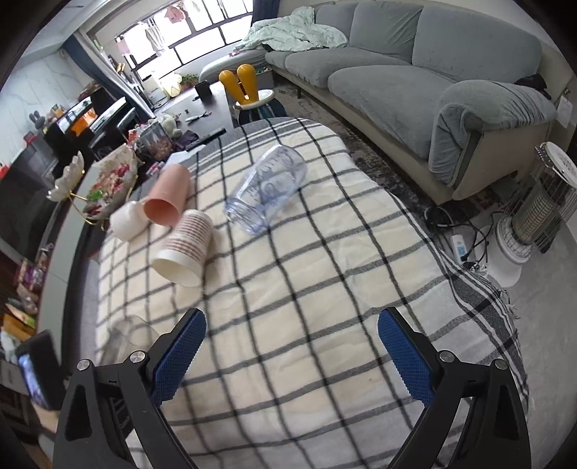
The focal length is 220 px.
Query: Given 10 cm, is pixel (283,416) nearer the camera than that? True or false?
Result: false
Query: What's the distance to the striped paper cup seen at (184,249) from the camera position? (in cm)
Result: ~25.3 cm
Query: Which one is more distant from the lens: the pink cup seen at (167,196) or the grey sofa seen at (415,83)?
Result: the grey sofa
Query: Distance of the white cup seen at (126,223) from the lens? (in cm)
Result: ~33.7 cm
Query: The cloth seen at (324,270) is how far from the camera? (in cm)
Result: ~25.9 cm
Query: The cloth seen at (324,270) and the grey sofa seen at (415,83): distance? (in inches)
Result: ~35.2 in
